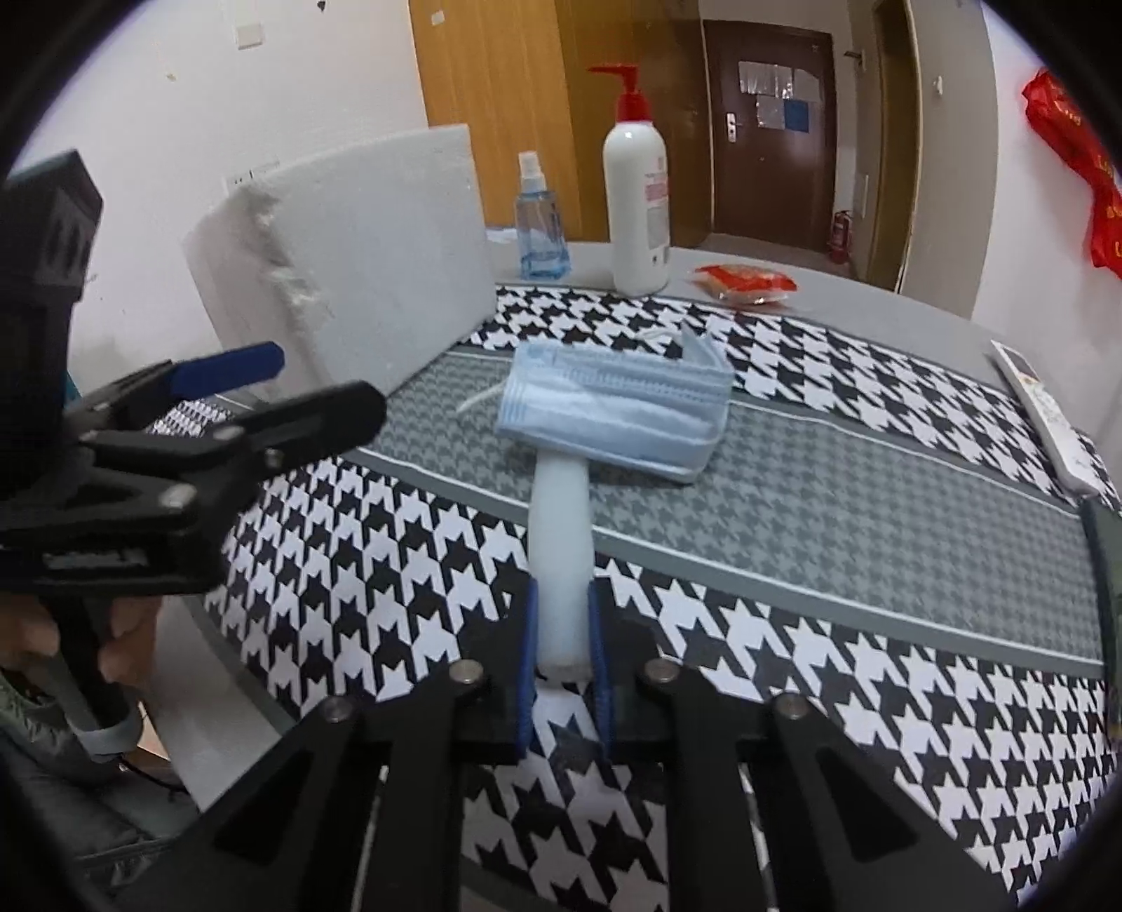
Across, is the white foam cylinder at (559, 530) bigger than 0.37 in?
Yep

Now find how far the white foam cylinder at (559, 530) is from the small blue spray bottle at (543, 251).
That's roughly 12.5 in.

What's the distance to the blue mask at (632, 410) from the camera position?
It's about 6.6 in away.

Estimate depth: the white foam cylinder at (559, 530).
Its depth is about 5.8 in.

